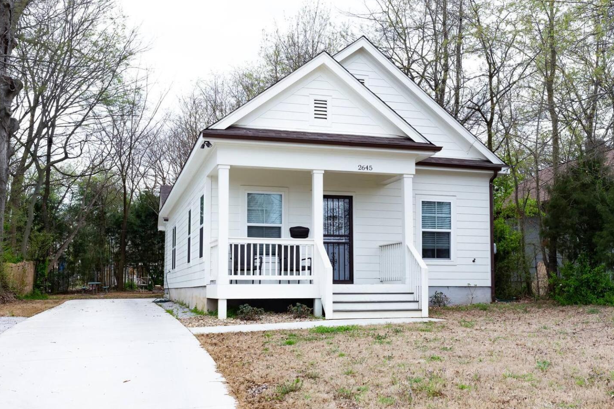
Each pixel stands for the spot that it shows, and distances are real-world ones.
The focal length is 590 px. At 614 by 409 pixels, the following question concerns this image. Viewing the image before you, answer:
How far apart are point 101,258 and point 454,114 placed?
773 inches

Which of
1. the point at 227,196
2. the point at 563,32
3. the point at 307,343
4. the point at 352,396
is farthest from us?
the point at 563,32

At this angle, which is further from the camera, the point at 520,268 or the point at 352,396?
the point at 520,268

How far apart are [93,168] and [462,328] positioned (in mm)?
19834

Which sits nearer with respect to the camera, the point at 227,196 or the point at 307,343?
the point at 307,343

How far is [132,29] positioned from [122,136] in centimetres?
978

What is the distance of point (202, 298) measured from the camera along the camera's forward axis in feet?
41.6

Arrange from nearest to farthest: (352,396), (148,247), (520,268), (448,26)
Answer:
(352,396), (520,268), (448,26), (148,247)

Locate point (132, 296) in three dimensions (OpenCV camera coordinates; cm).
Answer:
(-737, 390, 2493)

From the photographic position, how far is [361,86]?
1224cm

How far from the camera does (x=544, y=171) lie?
20.4 meters

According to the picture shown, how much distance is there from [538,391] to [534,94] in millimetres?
14271

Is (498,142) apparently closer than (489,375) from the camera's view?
No

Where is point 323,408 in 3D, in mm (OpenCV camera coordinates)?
(126, 1547, 4472)

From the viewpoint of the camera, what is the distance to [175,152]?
32.9 m

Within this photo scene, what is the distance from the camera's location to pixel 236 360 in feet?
21.5

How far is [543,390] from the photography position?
4.71 metres

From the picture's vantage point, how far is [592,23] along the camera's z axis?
11562 mm

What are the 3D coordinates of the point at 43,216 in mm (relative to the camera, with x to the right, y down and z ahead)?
(-11896, 556, 26647)

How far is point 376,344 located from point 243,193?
6147 mm

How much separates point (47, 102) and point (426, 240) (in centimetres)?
1385

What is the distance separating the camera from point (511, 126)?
12.2 metres

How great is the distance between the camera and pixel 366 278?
1345 cm
